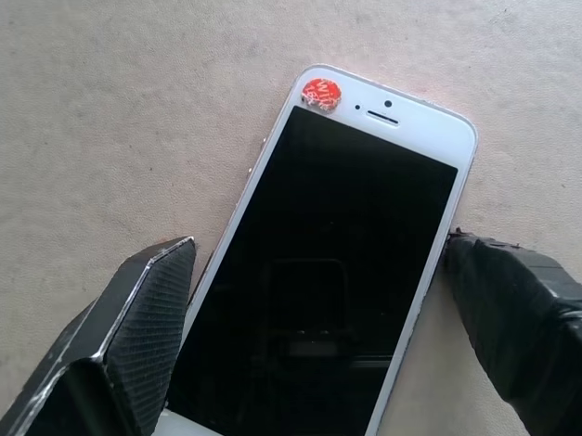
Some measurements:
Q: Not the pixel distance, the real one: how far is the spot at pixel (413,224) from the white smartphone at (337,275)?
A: ~1.0 inches
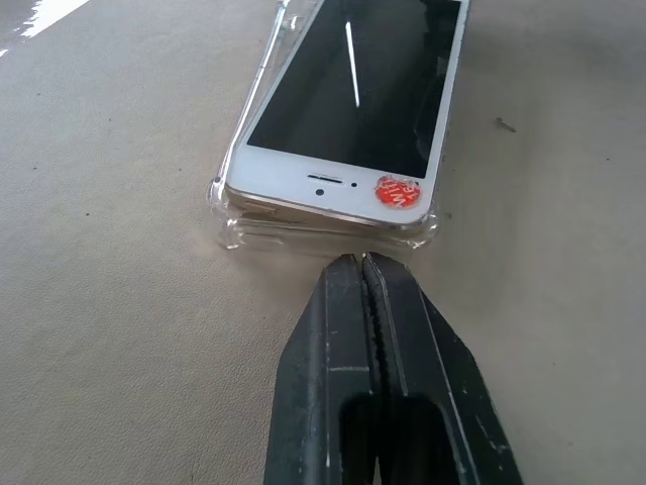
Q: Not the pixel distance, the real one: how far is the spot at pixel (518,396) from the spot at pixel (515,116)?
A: ~3.8 inches
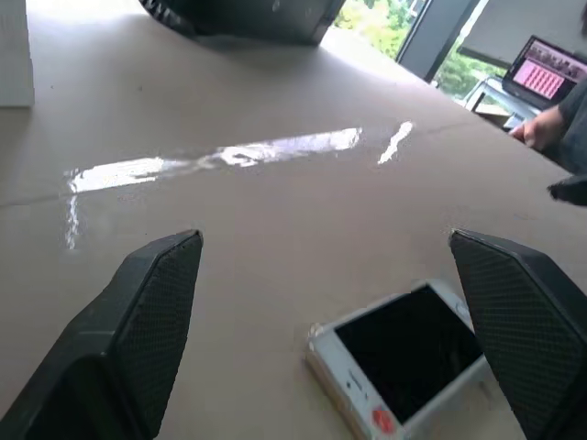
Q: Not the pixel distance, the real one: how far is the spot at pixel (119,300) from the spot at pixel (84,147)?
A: ~7.0 inches
